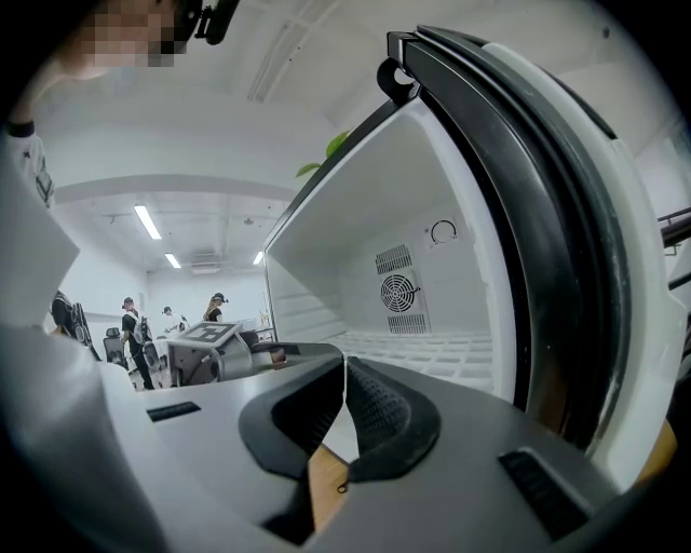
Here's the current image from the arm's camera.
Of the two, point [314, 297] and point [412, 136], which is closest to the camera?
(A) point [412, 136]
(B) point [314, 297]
A
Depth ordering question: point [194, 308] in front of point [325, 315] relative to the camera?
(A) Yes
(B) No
B
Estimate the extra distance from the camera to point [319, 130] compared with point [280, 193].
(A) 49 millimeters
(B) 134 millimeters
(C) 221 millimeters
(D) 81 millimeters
C
